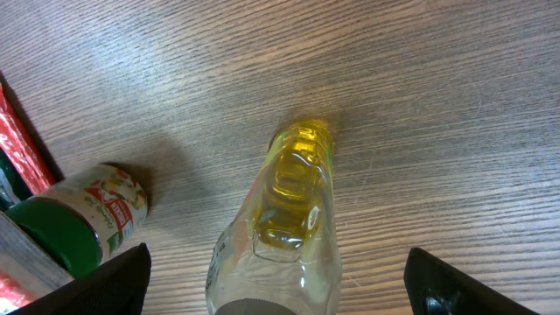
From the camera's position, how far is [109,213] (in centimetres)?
20.2

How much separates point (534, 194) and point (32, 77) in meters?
0.380

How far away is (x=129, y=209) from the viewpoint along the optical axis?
220 mm

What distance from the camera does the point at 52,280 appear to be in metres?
0.161

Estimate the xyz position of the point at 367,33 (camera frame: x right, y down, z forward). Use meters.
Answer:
(0.055, -0.075, 0.172)

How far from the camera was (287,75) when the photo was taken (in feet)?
0.619

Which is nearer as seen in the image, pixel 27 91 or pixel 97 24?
pixel 97 24

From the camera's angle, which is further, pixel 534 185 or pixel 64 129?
pixel 64 129

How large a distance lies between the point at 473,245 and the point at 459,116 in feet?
0.339

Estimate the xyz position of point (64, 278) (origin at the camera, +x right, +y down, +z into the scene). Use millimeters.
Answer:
(-126, 72, 166)

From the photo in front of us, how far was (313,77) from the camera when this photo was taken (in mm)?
186

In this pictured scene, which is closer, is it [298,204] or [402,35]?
[298,204]

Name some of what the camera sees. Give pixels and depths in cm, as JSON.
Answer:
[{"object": "bottle", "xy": [293, 201], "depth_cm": 10.1}]

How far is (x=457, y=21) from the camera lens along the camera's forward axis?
0.162m

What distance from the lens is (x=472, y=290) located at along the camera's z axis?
6.5cm

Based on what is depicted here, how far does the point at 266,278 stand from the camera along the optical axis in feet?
0.248

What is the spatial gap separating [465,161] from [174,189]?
0.221 meters

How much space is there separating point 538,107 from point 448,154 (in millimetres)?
56
